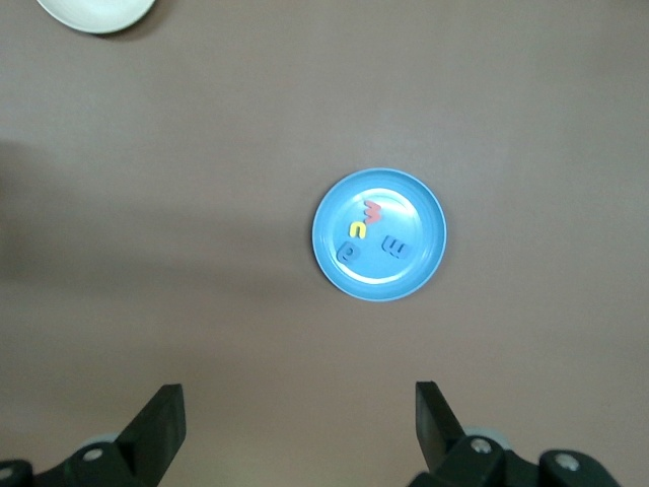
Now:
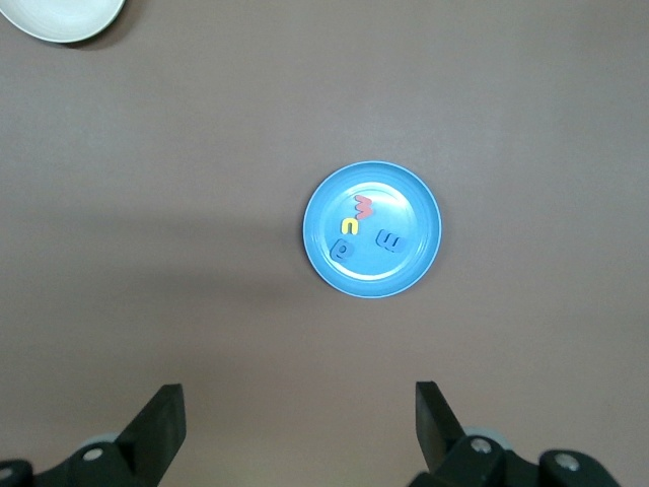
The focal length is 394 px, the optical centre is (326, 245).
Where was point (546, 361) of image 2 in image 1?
[538, 374]
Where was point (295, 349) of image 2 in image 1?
[296, 346]
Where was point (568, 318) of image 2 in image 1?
[562, 333]
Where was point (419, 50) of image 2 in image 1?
[436, 65]
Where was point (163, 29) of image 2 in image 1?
[191, 27]
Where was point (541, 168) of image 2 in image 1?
[545, 187]
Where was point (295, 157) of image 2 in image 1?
[310, 159]
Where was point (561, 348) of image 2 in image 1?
[553, 362]
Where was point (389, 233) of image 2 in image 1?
[395, 239]
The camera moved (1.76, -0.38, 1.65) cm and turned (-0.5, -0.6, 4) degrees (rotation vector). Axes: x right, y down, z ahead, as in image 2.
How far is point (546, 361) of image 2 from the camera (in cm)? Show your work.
Same point in image 1: (538, 374)
Lens distortion: small
With the camera's turn undone = (538, 374) rotated by (0.5, 0.6, -4) degrees = (551, 356)
Shift in x = 551 - 546 = 5 px, too small to triangulate
Depth ≈ 60.9 cm
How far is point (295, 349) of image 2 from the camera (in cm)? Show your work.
Same point in image 1: (296, 346)
Lens distortion: small
With the camera's turn undone = (296, 346) rotated by (0.5, 0.6, -4) degrees = (307, 344)
Shift in x = 307 - 295 = 12 px
Pixels from centre = 307 - 326 = -19 px
Depth = (focal length · move right - pixels from centre · move ahead) / shift = (394 · 1.76 - (-19) · 1.65) / 12 = (693.44 - (-31.35)) / 12 = 724.79 / 12 = 60.4 cm
